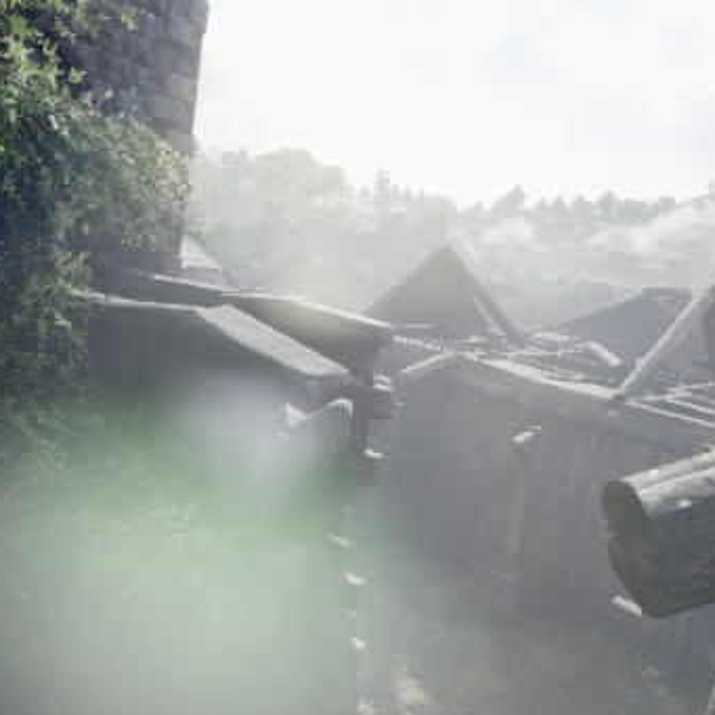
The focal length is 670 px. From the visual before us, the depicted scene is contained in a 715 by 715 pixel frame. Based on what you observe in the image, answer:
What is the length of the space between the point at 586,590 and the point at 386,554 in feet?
17.1

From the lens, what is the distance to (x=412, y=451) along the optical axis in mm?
20375

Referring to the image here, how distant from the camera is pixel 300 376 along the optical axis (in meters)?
4.61

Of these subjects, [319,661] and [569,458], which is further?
[569,458]

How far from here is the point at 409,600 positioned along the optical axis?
16909 millimetres

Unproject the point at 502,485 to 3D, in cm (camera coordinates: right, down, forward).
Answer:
(383, 348, 1879)

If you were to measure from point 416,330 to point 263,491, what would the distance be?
21.4 meters

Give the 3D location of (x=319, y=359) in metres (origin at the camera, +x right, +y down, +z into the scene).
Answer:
(-0.30, 0.02, 4.93)

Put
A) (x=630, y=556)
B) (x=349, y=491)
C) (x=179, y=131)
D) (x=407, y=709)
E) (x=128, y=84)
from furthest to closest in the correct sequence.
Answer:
(x=407, y=709) > (x=179, y=131) > (x=128, y=84) > (x=349, y=491) > (x=630, y=556)

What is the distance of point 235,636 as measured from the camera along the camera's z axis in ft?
16.4

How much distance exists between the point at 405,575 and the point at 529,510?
146 inches

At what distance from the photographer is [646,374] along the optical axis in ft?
58.7

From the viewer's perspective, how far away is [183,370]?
5119 millimetres

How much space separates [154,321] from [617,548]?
12.1ft

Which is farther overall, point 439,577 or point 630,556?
point 439,577

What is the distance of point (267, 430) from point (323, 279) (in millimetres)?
39897

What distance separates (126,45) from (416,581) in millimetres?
14130

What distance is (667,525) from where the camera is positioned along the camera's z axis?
2.65 meters

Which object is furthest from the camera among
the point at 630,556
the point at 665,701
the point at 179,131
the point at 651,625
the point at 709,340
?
the point at 709,340

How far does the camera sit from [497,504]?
25112 millimetres

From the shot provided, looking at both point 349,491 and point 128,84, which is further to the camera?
point 128,84

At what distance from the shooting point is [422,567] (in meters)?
18.9

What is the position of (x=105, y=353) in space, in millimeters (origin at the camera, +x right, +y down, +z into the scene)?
(-2192, -33, 5604)
